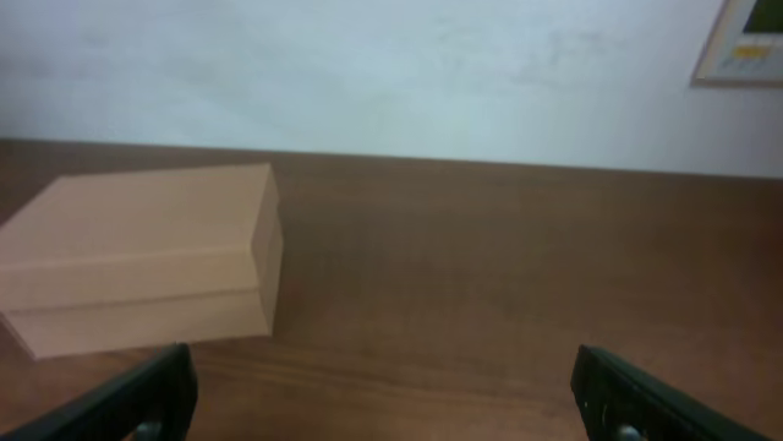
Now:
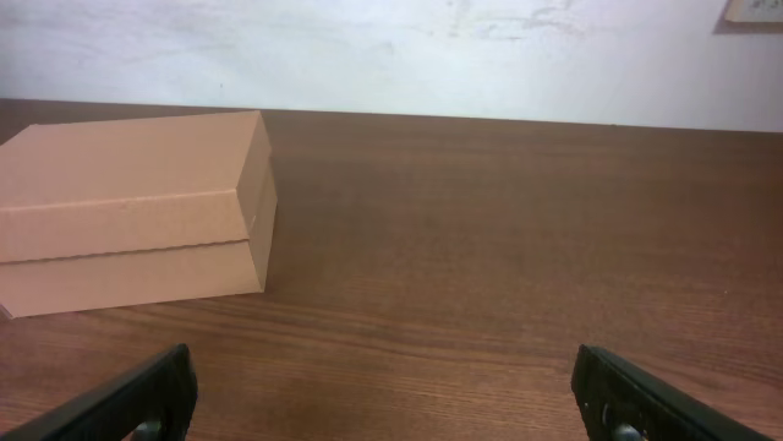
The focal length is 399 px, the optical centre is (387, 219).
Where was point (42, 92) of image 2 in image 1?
[59, 132]
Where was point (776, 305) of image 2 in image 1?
[747, 351]
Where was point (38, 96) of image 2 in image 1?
[55, 135]
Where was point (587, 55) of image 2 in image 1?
[574, 106]
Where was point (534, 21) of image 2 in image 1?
[523, 75]
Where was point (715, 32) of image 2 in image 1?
[690, 88]
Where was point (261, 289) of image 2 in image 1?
[269, 333]
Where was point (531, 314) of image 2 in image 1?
[520, 358]
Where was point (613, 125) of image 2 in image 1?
[600, 169]
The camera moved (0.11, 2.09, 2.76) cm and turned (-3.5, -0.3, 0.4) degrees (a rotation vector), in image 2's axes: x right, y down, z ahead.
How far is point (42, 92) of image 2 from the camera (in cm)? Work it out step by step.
Same point in image 1: (59, 132)
Lens distortion: small
Without the rotation = (59, 132) rotated by (3.5, 0.3, -0.4) degrees = (57, 109)
Disparity in y = 109 − 92 = 17 px
Pixels from centre = 109 − 219 = -110 px
Depth = (focal length × move down − pixels from centre × move ahead) ÷ disparity = (399 × 2.09 − (-110) × 2.76) ÷ 17 = (833.91 − (-303.6)) ÷ 17 = 1137.51 ÷ 17 = 66.9 cm
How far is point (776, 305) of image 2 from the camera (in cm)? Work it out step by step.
Same point in image 1: (747, 351)
Lens distortion: small
Without the rotation = (747, 351) rotated by (3.5, 0.3, -0.4) degrees = (745, 323)
Disparity in x = 745 − 776 = -31 px
Pixels from centre = 745 − 387 = 358 px
Depth = (focal length × move right − pixels from centre × move ahead) ÷ disparity = (399 × 0.11 − 358 × 2.76) ÷ (-31) = (43.89 − 988.08) ÷ (-31) = -944.19 ÷ (-31) = 30.5 cm
